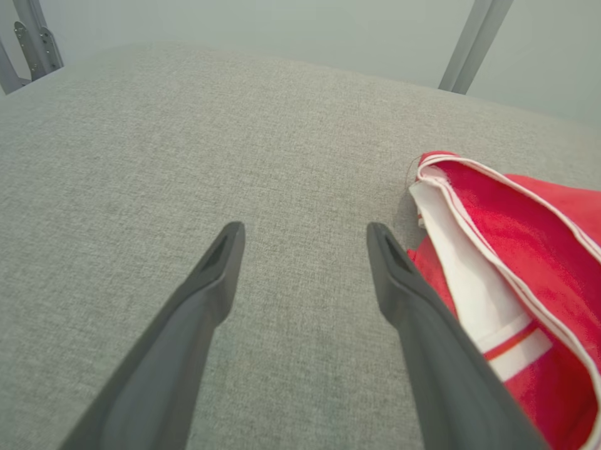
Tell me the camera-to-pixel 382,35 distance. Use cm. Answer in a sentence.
Pixel 382,35 is at a depth of 60.7 cm.
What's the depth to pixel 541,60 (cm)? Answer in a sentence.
The range from the camera to pixel 541,60 is 59.4 cm.
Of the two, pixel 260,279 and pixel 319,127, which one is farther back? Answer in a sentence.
In this photo, of pixel 260,279 and pixel 319,127, the more distant one is pixel 319,127.
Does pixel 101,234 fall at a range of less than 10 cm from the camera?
No
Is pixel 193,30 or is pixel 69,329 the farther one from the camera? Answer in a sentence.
Of pixel 193,30 and pixel 69,329, the camera is farther from pixel 193,30.
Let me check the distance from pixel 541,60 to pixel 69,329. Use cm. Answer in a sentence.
The vector from pixel 541,60 to pixel 69,329 has a length of 83.9 cm.
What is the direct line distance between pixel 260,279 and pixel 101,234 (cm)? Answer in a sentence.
The estimated distance from pixel 101,234 to pixel 260,279 is 8.9 cm.
